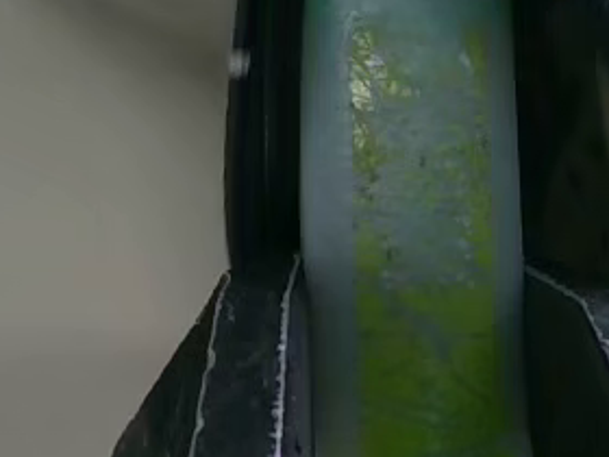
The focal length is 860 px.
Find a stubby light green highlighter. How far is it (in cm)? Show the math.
Position in the image: (407, 118)
Endpoints: (303, 228), (519, 221)
Size in the image = √((519 − 303)² + (228 − 221)²) = 216 px
True size ≈ 2.3 cm
Distance = focal length × true size / size in the image = 860 × 2.3 / 216 = 9.2 cm
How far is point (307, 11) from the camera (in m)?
0.09
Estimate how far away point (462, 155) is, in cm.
9.1
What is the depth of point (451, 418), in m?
0.09
